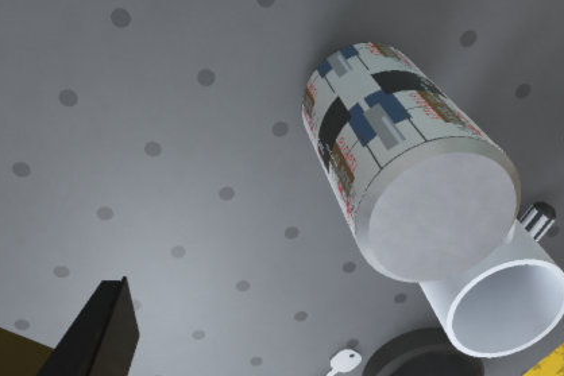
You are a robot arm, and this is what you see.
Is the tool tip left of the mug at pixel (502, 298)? Yes
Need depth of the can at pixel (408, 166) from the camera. Approximately 8.4 in
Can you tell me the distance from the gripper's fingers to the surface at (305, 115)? Approximately 7.9 in
